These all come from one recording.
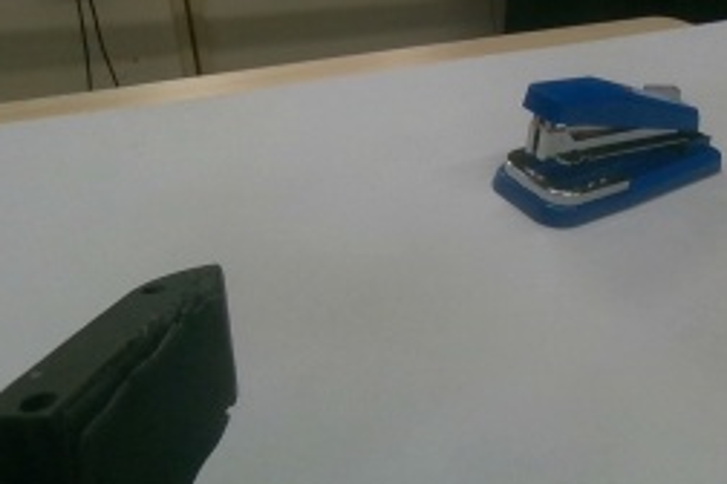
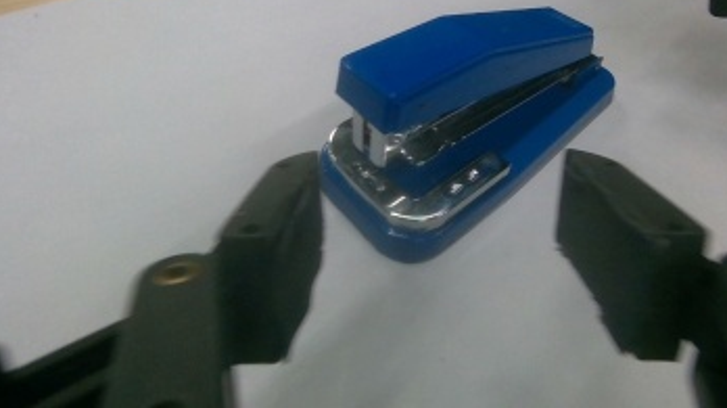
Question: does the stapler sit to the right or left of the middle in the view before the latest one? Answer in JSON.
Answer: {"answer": "right"}

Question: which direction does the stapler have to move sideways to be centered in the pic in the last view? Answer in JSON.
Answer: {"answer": "left"}

